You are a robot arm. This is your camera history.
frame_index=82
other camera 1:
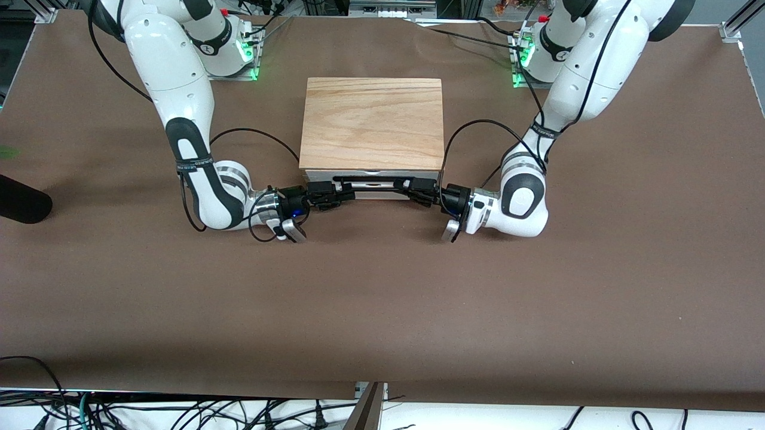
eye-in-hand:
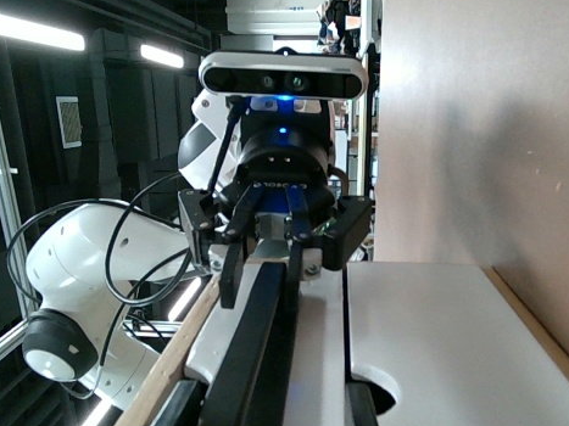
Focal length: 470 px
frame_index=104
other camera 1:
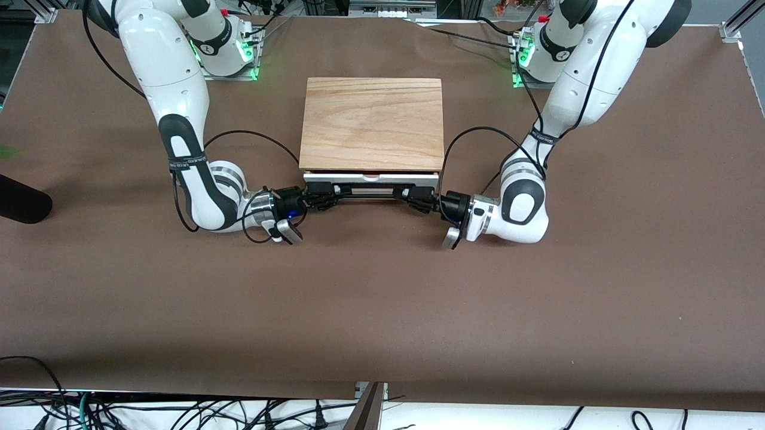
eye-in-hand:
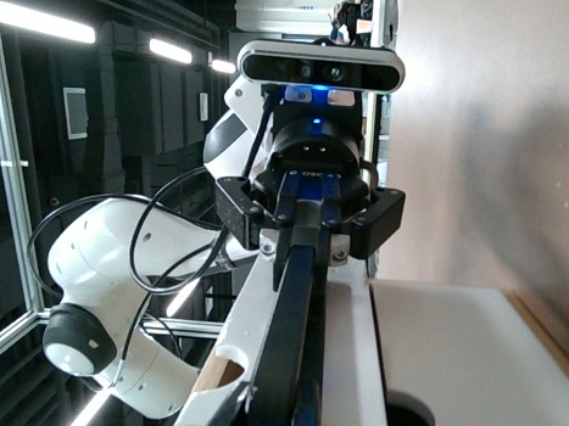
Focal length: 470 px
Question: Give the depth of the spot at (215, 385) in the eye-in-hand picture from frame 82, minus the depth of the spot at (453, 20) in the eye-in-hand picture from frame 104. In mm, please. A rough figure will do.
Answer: -473 millimeters

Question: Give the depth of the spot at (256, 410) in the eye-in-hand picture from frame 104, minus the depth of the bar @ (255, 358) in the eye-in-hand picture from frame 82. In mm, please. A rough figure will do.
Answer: -39 millimeters

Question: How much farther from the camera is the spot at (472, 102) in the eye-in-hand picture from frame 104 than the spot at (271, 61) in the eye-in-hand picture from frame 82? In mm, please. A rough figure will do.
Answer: 199 millimeters

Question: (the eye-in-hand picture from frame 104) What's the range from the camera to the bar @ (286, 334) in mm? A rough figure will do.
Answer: approximately 162 millimeters

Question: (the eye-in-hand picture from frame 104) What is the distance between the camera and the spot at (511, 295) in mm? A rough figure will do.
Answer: approximately 346 millimeters

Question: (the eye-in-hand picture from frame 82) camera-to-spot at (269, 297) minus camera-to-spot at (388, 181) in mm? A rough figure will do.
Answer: approximately -853 millimeters

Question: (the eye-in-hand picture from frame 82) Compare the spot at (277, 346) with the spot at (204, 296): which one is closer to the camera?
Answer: the spot at (277, 346)

